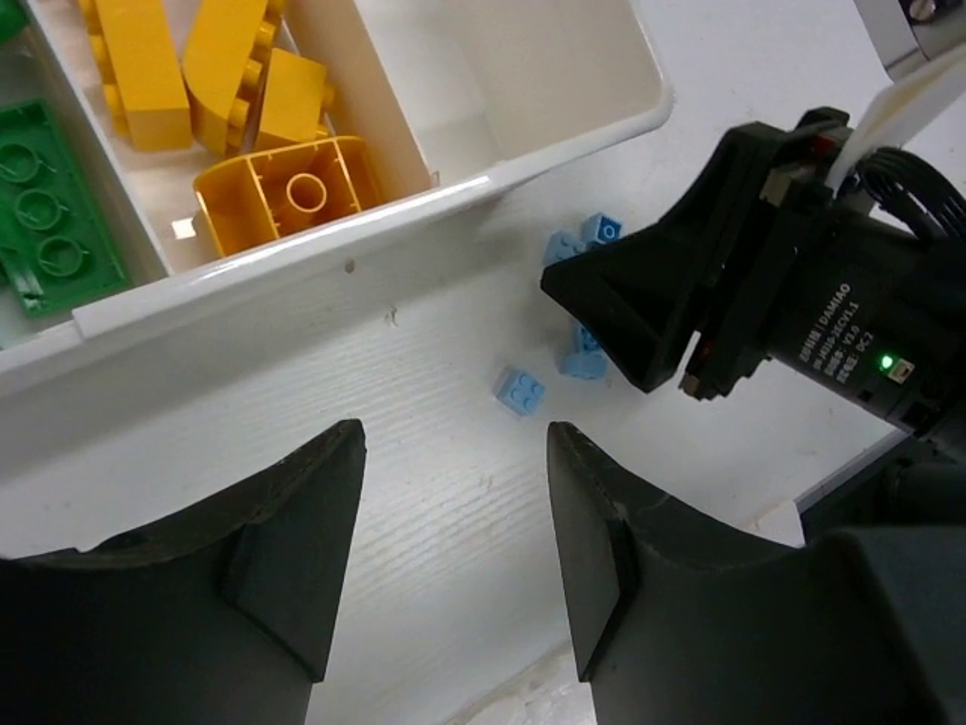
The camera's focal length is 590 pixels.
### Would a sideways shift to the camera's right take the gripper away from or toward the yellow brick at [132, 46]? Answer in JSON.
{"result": "away from"}

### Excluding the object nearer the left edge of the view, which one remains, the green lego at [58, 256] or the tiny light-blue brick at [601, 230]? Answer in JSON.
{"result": "the tiny light-blue brick"}

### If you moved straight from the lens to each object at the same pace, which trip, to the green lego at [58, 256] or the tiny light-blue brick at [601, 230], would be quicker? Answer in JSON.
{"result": "the green lego"}

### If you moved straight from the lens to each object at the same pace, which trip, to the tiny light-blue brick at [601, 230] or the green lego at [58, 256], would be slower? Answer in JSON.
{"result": "the tiny light-blue brick"}

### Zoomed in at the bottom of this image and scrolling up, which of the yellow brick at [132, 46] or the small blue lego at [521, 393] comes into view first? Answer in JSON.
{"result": "the small blue lego"}

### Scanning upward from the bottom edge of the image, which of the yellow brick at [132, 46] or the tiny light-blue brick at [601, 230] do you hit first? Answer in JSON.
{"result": "the tiny light-blue brick"}

